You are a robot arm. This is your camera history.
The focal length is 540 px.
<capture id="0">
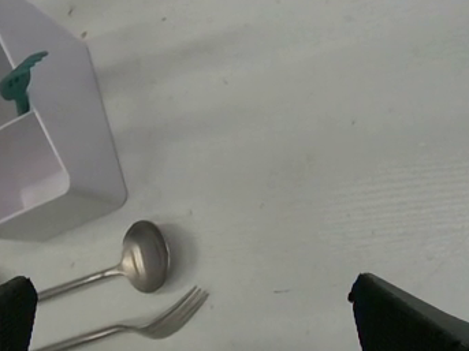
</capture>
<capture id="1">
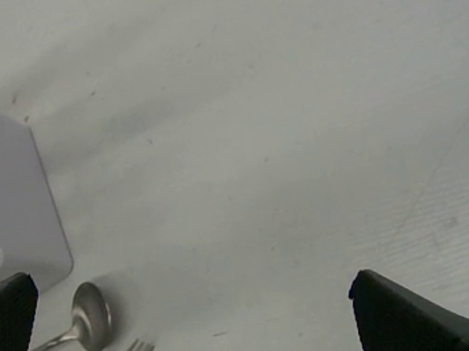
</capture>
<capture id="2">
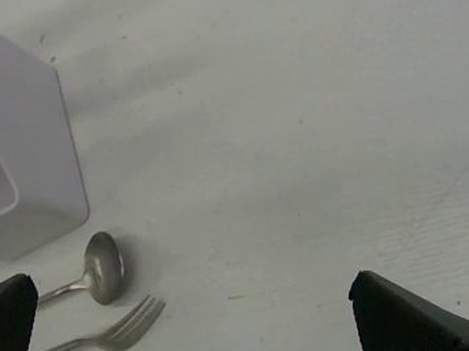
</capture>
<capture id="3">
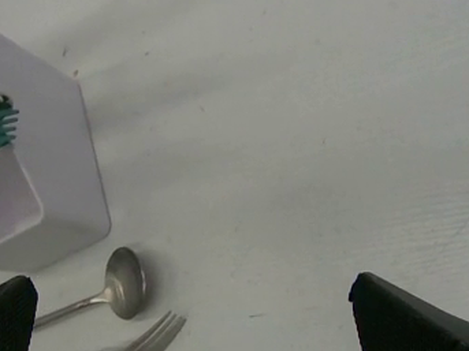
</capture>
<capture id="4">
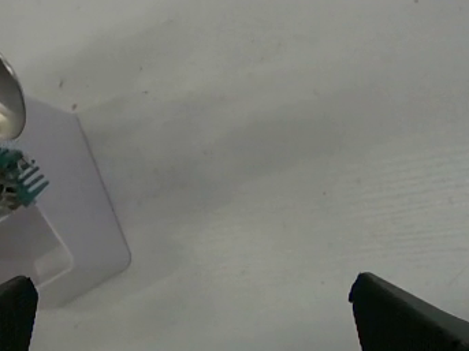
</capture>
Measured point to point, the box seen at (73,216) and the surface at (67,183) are 28 mm apart.
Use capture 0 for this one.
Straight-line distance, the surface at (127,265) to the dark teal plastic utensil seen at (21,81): 139 mm.
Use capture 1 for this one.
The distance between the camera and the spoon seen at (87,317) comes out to 353 mm.
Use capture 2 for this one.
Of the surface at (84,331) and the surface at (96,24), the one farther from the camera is the surface at (96,24).
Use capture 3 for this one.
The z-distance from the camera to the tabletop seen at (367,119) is 332 mm.
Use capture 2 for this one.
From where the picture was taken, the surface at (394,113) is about 315 mm away.
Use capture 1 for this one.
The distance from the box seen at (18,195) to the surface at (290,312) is 207 mm.
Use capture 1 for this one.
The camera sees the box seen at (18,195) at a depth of 376 mm.
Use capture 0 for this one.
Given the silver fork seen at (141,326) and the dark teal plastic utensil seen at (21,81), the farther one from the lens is the silver fork.
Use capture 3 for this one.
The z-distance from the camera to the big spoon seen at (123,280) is 350 mm.
